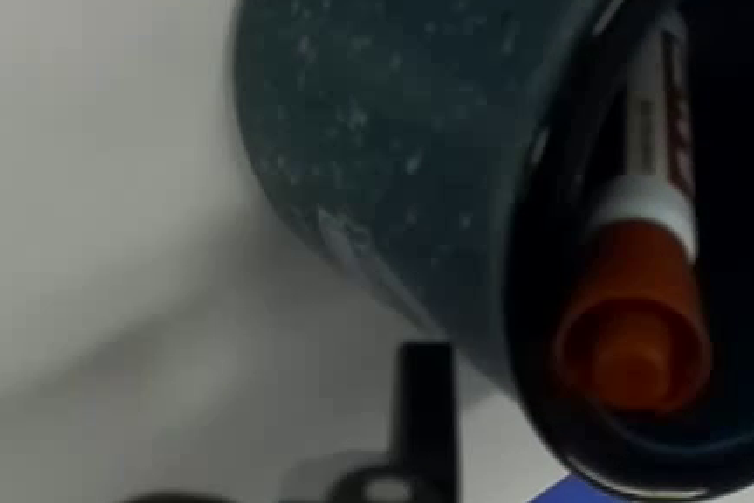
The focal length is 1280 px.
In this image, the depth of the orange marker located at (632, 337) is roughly 6.3in.
